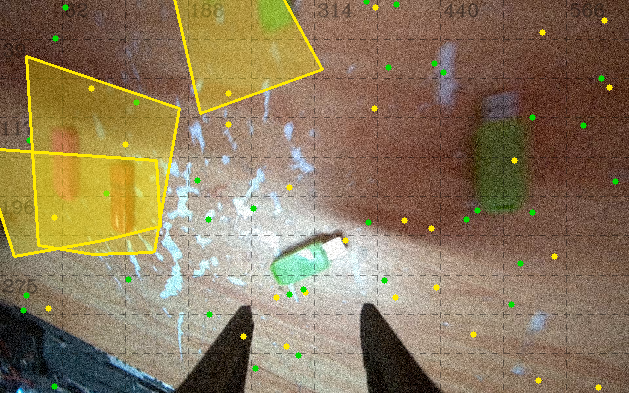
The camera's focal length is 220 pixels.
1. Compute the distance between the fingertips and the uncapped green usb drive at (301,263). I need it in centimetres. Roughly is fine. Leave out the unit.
6
